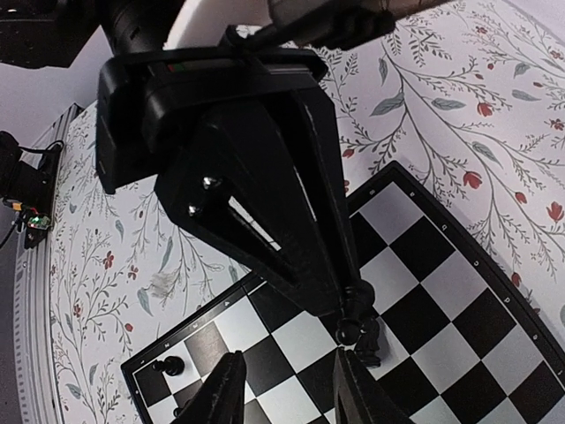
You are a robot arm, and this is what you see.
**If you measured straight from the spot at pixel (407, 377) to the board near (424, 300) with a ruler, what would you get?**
5 centimetres

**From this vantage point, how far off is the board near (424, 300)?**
16 centimetres

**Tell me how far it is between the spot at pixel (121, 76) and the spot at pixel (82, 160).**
42 centimetres

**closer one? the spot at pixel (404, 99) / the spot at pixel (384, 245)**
the spot at pixel (384, 245)

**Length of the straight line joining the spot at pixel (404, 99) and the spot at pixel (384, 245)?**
14 centimetres

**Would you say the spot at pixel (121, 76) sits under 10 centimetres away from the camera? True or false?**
true

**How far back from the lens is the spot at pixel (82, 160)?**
39 centimetres

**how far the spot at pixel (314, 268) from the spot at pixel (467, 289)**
12 centimetres

